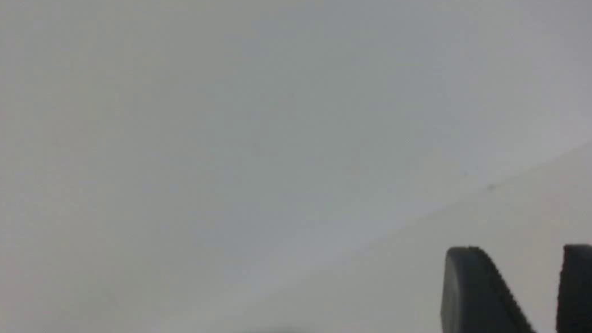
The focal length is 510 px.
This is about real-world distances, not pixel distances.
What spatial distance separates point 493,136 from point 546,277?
20.5cm

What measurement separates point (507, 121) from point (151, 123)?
40.1cm

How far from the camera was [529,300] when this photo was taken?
40.6 cm

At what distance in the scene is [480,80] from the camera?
55.8cm

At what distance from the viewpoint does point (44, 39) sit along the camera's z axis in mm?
558

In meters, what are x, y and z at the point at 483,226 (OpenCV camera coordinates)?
(0.194, 0.062, 0.524)

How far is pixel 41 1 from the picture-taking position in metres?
0.55

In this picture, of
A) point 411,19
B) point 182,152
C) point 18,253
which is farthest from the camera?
point 18,253

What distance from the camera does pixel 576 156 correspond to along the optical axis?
1.783 feet

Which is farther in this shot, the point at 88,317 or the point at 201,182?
the point at 88,317

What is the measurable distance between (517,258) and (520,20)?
9.92 inches

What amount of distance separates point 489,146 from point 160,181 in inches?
15.07

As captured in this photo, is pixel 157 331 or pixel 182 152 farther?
pixel 157 331

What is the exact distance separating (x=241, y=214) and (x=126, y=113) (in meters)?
0.17

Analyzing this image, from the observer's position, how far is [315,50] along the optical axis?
1.814ft

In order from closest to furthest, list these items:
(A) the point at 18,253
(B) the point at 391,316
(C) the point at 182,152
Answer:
(B) the point at 391,316 < (C) the point at 182,152 < (A) the point at 18,253

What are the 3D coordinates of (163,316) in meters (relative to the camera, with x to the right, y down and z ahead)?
(-0.171, 0.194, 0.674)

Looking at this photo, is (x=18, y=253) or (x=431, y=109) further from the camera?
(x=18, y=253)

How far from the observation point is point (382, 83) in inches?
22.16

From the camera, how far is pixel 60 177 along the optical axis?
24.06 inches

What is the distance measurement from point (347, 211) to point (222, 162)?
15.9cm

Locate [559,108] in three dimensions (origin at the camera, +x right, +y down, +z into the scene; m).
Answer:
(0.295, -0.065, 0.566)

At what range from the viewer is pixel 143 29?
0.55 metres
